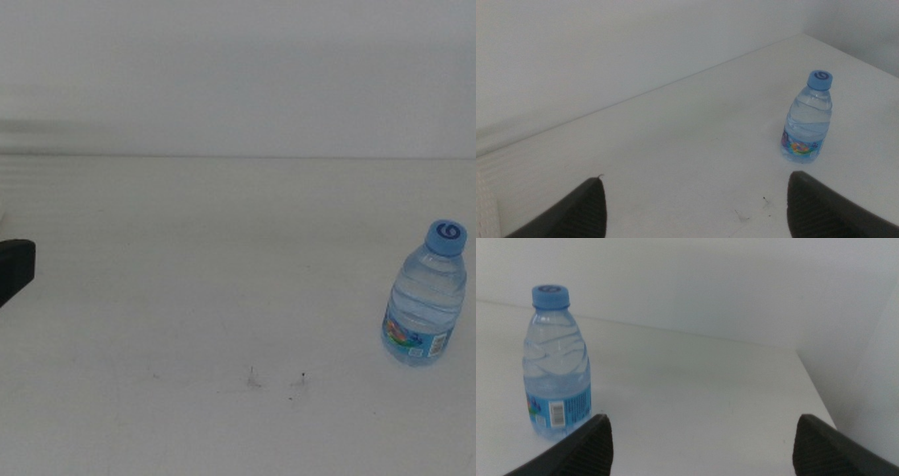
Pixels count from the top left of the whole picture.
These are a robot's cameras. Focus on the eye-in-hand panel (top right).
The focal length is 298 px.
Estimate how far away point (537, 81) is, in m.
0.553
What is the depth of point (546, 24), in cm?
50.3
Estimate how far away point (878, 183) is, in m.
0.478
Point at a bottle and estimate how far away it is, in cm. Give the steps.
Position in the image: (808, 119)
Edges: (790, 107), (829, 120)
Size in the image = √((829 − 790)² + (120 − 107)²) = 41 px
Actual size ≈ 5.9 cm
Distance from the camera = focal length × actual size / size in the image = 298 × 5.9 / 41 = 42.9 cm
